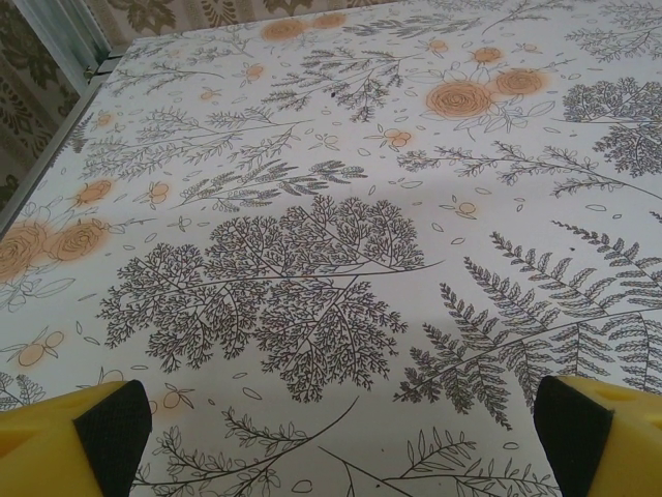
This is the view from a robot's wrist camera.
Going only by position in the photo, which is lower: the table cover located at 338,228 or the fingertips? the fingertips
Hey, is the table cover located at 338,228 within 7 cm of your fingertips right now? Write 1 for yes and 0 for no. 0
